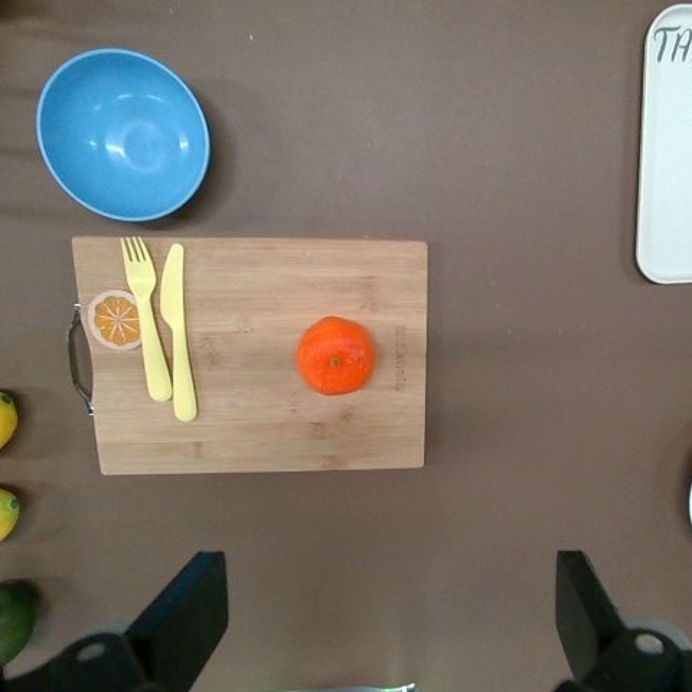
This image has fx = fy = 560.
What's the move from fingertips to the orange, per gripper axis? Use millimeters.
72 millimetres left / 30 millimetres up / 341 millimetres forward
What is the fingertip distance to the cutting board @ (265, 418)? Use millimeters.
432 millimetres
